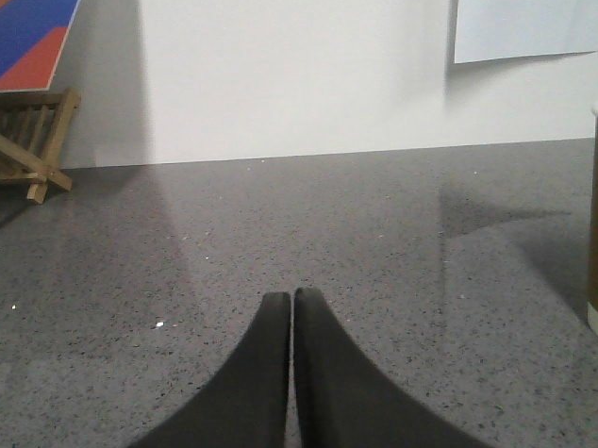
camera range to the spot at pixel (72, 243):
43 centimeters
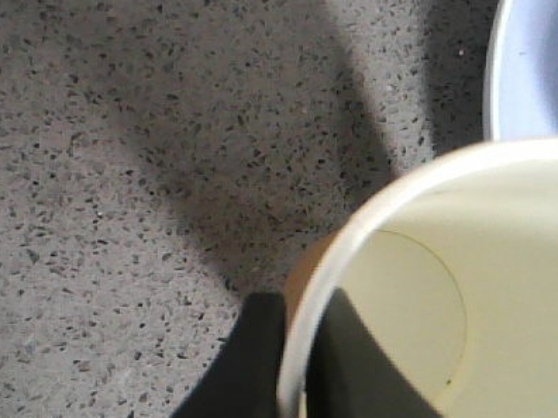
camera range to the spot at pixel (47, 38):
20 centimeters
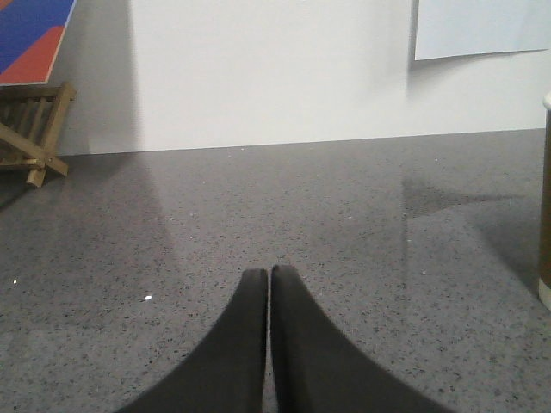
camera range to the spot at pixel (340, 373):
7 centimeters
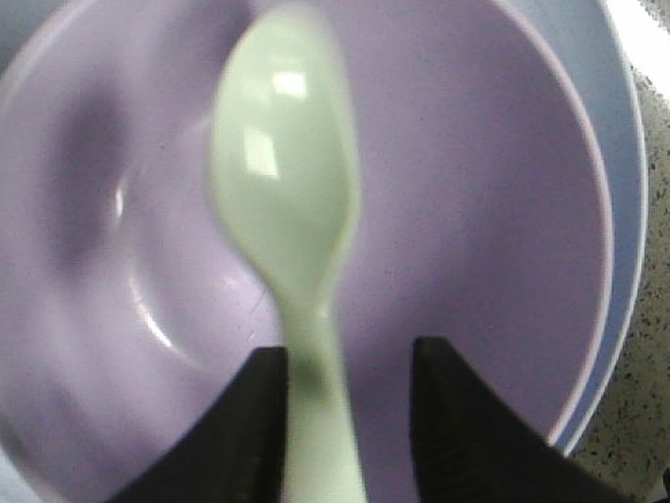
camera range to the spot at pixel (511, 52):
14 centimeters
